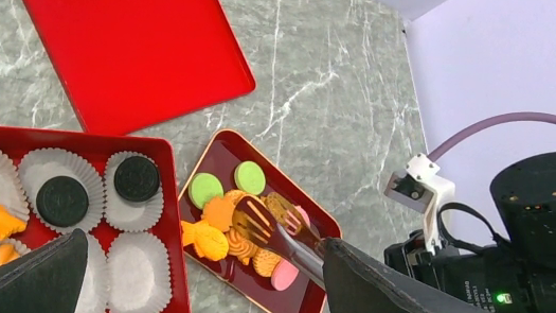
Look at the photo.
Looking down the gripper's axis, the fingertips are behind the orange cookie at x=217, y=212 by twenty centimetres.
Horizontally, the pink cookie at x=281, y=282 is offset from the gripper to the right.
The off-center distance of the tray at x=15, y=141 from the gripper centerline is seventeen centimetres to the left.
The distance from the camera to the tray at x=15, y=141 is thirty-five centimetres.
